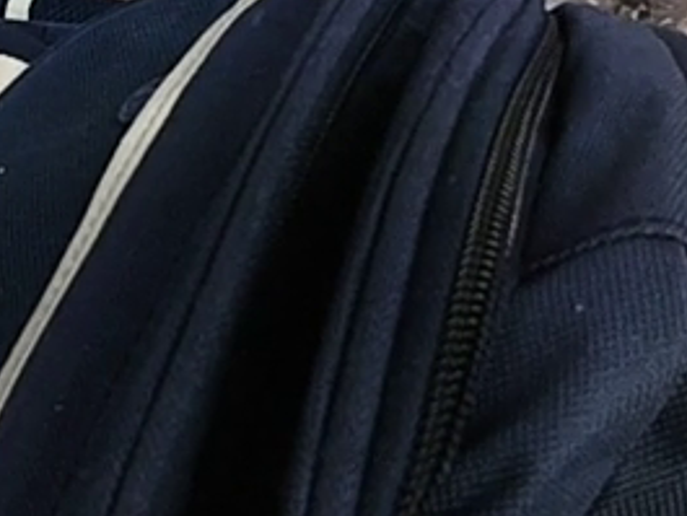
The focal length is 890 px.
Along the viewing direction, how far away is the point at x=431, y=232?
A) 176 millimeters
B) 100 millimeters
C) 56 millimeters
B)
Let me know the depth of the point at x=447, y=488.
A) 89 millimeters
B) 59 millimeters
A)
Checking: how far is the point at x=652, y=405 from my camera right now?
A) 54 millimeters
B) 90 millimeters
B)
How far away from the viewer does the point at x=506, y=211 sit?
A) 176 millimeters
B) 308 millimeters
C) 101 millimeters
C)
